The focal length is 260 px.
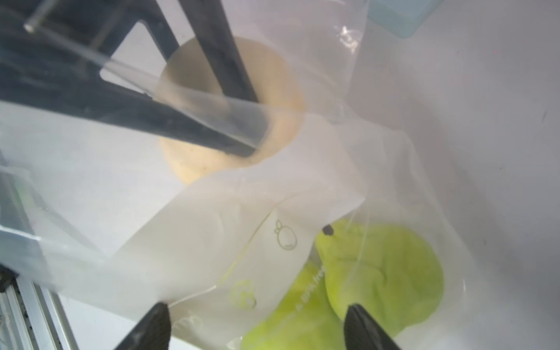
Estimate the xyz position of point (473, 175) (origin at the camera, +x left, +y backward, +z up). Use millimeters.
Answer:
(-147, -220, 0)

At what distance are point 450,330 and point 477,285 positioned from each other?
3.5 centimetres

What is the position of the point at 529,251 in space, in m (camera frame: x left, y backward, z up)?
(-0.171, -0.204, -0.049)

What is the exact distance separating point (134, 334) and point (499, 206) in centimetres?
24.6

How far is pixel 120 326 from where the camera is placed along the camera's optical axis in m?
0.256

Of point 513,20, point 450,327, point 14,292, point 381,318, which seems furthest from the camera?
point 14,292

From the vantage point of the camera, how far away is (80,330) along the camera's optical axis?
0.868ft

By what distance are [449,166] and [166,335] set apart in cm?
22.7

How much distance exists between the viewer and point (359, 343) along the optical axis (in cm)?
8.6

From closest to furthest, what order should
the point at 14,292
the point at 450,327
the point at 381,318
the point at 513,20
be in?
the point at 381,318 < the point at 450,327 < the point at 513,20 < the point at 14,292

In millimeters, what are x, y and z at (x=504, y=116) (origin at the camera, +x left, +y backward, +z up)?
(-173, -225, 43)

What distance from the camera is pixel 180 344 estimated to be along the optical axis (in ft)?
0.791

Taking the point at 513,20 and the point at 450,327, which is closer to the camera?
the point at 450,327

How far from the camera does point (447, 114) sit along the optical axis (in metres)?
0.233

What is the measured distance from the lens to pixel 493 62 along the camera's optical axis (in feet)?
0.770

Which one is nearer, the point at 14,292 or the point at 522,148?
the point at 522,148

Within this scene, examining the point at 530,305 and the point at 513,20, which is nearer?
the point at 530,305

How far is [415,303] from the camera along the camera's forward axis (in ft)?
0.625

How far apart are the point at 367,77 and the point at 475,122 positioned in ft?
0.298

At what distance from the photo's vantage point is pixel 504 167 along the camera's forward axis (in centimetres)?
21.8

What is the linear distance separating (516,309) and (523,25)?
0.207 metres

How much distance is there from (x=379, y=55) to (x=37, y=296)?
0.452 m

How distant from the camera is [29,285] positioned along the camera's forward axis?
0.289 m
